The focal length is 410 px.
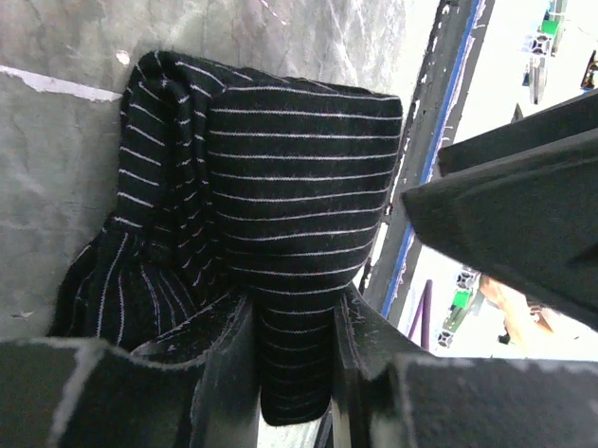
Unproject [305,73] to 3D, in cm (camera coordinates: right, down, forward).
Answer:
(0.3, -5.4, 14.8)

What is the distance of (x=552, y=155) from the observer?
7.5 centimetres

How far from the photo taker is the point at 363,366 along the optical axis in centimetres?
6.3

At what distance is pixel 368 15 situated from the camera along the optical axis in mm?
173

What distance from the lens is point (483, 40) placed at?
33.6cm

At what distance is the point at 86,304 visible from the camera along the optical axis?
0.309 feet

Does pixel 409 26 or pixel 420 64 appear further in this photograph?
pixel 420 64

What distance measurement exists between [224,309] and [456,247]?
0.06 m

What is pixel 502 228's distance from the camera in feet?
0.27

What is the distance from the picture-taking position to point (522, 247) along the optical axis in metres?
0.08

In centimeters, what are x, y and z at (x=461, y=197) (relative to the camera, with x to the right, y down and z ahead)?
(3.4, -0.6, 8.4)

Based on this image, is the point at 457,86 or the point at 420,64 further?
the point at 457,86

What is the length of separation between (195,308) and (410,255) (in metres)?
0.26

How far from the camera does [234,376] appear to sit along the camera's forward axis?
0.08 m

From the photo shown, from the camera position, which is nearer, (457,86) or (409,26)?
(409,26)

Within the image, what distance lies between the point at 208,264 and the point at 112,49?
55 millimetres

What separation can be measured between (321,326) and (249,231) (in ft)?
0.11
